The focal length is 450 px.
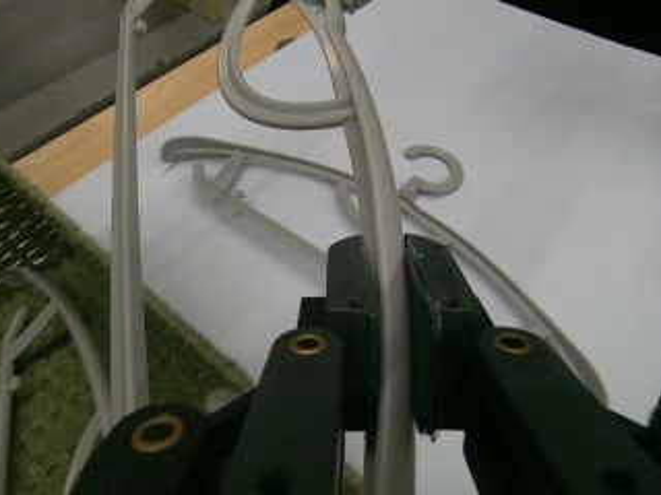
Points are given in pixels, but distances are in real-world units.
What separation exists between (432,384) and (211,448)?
3.8 cm

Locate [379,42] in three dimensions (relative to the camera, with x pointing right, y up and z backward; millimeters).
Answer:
(61, 259, -561)

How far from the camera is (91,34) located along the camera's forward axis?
5.531ft

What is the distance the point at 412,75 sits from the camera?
0.523m

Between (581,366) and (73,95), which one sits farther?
(73,95)

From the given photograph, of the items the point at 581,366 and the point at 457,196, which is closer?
the point at 581,366

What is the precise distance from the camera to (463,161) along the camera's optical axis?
0.441 metres

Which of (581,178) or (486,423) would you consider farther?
(581,178)

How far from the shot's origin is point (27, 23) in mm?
1720

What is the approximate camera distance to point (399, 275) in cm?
9.3

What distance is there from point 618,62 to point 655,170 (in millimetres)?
183

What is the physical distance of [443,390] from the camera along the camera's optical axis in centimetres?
7.8

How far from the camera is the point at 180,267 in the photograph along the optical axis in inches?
14.63

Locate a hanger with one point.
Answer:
(376, 219)

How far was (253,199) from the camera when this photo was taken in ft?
1.359

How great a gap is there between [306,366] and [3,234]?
0.350 metres

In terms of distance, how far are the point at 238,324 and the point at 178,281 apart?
0.065 m

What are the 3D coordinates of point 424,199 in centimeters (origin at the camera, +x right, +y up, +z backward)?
(8.7, 4.5, -41.5)
